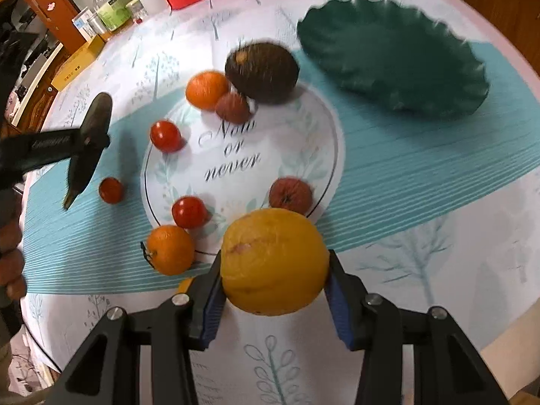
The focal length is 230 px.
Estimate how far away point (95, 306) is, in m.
0.17
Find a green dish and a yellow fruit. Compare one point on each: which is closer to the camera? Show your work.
Green dish: at (383, 50), depth ≈ 20.9 cm
Yellow fruit: at (274, 254), depth ≈ 8.9 cm
Depths: 8.9 < 20.9
Closer to the camera: yellow fruit
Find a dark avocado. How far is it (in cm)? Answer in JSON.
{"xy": [263, 70], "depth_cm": 16.0}
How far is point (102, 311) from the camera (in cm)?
17.0
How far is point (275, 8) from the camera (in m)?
0.28
